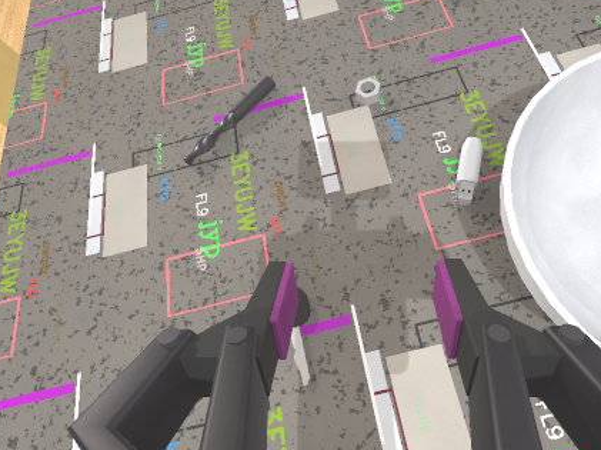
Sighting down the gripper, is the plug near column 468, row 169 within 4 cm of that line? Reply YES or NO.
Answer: NO
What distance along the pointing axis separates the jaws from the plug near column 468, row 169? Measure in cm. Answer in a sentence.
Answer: The plug near column 468, row 169 lies ahead of the gripper tips, along the gripper axis, by 11.6 cm.
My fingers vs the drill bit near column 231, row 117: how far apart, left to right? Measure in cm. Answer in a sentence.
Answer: Lining my fingers up with the drill bit near column 231, row 117 takes a sideways move of 9.4 cm to the left.
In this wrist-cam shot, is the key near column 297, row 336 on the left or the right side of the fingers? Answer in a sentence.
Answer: In this image, the key near column 297, row 336 sits on the gripper's left.
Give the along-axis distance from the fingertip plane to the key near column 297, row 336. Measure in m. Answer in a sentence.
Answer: The approach-axis offset between the TCP and the key near column 297, row 336 is 0.050 m.
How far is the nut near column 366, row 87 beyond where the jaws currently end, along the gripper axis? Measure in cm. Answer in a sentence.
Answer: Moving straight along its axis, the tool tip reaches the level of the nut near column 366, row 87 after 18.6 cm.
